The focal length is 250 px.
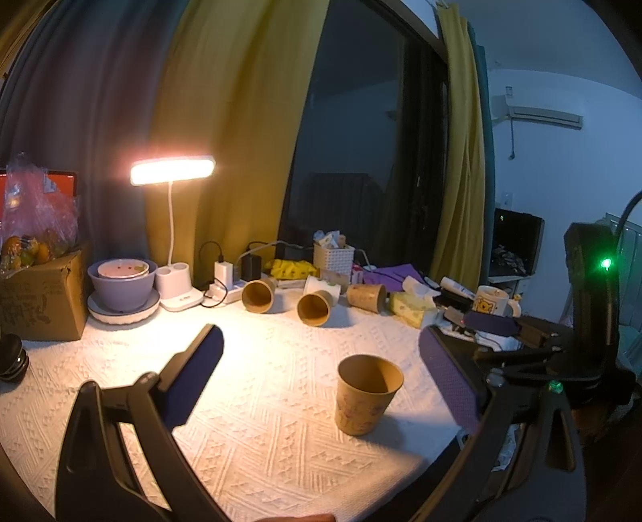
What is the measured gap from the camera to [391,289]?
0.679m

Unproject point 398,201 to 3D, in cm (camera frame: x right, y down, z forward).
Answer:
(40.9, -30.1, 119.1)

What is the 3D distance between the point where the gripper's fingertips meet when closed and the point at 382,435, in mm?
217

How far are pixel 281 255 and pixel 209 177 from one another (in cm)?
30.4

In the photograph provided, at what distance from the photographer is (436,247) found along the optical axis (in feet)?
3.993

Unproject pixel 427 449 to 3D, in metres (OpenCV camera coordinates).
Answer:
(0.127, 0.223, 0.204)

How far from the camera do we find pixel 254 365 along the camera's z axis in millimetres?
344

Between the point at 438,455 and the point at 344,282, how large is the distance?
1.658ft

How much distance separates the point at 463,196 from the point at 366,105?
2.210ft

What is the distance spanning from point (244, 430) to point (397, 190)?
3.906ft

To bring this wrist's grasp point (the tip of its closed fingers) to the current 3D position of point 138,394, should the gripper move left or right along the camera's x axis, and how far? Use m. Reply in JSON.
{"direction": "left", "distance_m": 0.059}

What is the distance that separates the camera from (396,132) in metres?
1.048

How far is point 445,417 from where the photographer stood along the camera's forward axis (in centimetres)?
25.5

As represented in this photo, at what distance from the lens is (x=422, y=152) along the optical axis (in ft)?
3.526

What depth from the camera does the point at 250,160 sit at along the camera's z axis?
530 mm

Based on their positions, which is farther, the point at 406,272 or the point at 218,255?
the point at 406,272

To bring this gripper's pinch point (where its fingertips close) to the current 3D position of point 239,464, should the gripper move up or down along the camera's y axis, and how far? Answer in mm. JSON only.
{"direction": "down", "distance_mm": 169}

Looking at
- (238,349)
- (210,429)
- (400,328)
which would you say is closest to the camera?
(210,429)

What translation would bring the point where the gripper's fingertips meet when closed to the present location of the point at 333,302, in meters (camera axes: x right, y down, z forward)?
(0.031, 0.058, 0.400)

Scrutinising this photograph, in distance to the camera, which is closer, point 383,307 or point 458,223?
point 383,307

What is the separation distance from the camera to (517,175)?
1.541 meters

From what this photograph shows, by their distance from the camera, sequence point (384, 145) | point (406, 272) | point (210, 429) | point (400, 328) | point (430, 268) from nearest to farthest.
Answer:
point (210, 429), point (400, 328), point (406, 272), point (384, 145), point (430, 268)

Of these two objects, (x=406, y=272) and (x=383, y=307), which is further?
(x=406, y=272)

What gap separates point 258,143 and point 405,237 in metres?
1.000

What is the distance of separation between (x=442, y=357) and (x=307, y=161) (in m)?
0.815

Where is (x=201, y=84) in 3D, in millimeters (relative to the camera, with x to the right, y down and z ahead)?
(-243, -364, 370)

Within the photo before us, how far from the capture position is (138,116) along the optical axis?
0.322 meters
